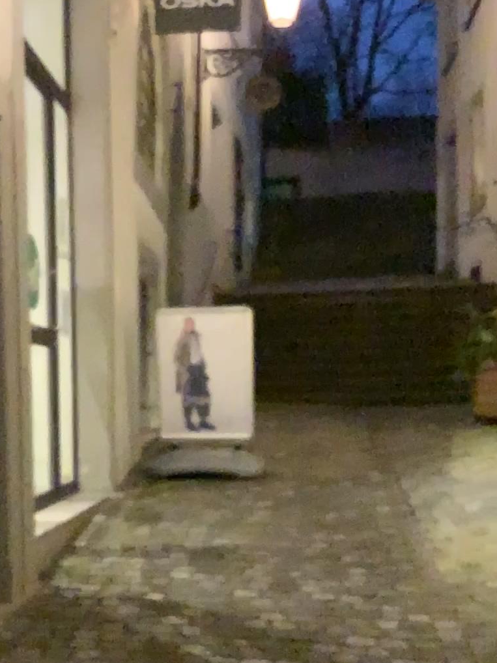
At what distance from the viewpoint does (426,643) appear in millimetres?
3668

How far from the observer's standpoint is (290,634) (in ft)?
12.3

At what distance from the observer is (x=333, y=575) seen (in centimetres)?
453

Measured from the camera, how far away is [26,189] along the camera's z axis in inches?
187

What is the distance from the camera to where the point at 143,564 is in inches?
181

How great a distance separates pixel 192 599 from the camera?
411cm

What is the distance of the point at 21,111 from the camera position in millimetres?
4730
